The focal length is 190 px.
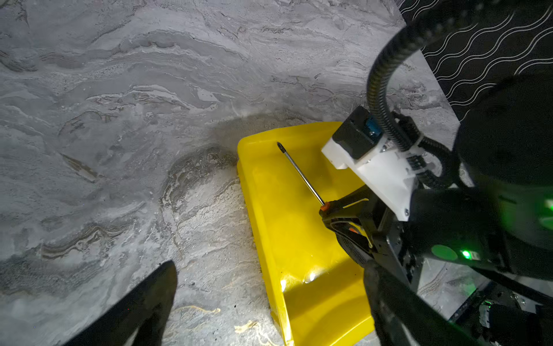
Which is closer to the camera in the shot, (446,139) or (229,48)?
(229,48)

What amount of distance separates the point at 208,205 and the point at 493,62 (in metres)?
0.751

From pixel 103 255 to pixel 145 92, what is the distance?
211 millimetres

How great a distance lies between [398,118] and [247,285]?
256mm

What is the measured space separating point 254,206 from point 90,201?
0.200 meters

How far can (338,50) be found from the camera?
1.494 ft

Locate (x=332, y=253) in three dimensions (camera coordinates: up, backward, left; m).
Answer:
(-0.135, -0.310, -0.096)

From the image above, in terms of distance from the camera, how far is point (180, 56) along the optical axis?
323mm

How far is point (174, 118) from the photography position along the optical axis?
293 millimetres

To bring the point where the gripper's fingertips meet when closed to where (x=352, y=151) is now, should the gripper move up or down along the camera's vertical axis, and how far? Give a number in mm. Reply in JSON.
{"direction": "up", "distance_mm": 60}

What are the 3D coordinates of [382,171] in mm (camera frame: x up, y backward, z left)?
(-6, -162, -92)

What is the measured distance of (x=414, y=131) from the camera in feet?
0.486

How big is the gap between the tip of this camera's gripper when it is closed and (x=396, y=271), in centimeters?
12.9

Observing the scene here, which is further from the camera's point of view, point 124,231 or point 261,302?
point 261,302

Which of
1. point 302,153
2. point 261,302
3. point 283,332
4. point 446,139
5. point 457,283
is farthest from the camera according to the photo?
point 446,139

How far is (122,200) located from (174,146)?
0.296ft

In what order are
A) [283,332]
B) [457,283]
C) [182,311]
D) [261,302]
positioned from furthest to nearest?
[457,283], [261,302], [182,311], [283,332]

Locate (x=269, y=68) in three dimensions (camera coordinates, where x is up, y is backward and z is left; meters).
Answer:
(0.172, -0.376, 0.007)

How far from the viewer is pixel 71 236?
0.220 meters

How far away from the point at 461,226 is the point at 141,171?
337mm

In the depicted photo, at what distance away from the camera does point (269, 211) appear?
0.968 feet

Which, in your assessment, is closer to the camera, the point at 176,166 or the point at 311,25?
the point at 176,166

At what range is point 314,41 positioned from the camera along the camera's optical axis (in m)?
0.438

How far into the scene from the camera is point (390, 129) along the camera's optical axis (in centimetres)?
13.4

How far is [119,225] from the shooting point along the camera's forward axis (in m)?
0.237

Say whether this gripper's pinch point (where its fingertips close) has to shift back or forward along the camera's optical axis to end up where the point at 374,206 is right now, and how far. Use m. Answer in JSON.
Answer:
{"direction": "forward", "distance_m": 0.088}

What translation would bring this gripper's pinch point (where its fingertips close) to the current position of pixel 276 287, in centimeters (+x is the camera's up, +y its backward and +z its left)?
(-7.2, -11.1, -0.5)
